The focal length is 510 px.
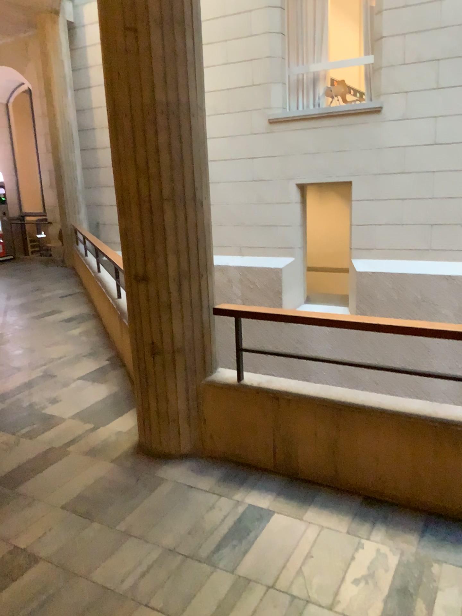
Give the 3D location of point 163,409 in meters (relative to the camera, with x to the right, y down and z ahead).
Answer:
(-0.39, 0.64, 3.04)

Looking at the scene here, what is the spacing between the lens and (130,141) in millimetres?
2699

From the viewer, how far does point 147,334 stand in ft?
9.79

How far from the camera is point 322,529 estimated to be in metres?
2.41

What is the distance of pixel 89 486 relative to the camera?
9.30ft

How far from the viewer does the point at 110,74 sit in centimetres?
262

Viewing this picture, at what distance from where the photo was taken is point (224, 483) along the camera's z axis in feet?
9.23

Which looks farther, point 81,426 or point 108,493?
point 81,426

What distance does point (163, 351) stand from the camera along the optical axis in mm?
2957

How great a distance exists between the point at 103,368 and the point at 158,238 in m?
2.12

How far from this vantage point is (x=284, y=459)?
286 cm

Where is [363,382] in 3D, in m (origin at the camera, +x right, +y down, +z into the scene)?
(0.69, 0.42, 2.66)

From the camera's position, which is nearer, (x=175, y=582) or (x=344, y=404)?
(x=175, y=582)

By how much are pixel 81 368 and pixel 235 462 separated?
209 centimetres

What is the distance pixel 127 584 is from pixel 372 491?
1.29m

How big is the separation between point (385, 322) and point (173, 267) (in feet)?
3.79

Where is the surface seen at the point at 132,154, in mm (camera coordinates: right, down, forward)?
(-517, -780, 2711)

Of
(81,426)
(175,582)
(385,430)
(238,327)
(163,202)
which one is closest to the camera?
(175,582)

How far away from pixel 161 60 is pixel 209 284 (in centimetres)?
125

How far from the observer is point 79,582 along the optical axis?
2152 millimetres

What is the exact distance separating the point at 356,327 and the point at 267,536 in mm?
1085

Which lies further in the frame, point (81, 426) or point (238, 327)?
point (81, 426)

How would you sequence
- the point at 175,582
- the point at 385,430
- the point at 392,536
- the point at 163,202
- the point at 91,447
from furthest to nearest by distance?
the point at 91,447
the point at 163,202
the point at 385,430
the point at 392,536
the point at 175,582
